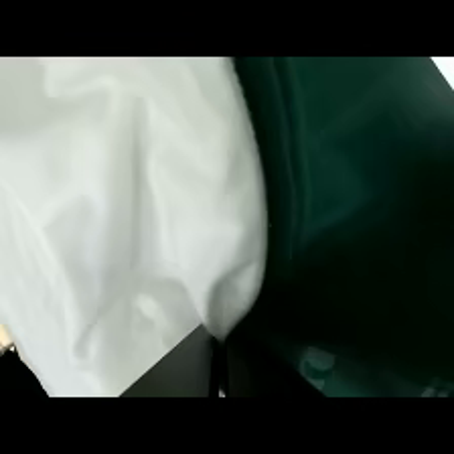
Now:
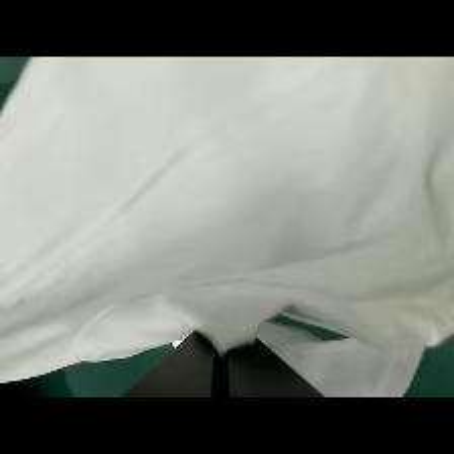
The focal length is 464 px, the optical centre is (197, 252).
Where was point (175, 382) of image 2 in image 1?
on the gripper
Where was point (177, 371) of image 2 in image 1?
on the gripper
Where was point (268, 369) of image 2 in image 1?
on the gripper
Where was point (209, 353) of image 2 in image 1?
on the gripper
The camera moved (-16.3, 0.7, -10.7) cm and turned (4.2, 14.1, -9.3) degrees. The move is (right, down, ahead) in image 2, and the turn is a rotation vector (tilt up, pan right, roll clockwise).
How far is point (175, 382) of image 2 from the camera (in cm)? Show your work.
Match in image 1: it moves with the camera, so can't triangulate
Depth by eye ~ 11.3 cm
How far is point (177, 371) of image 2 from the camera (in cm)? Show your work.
Match in image 1: it moves with the camera, so can't triangulate
Depth by eye ~ 11.9 cm
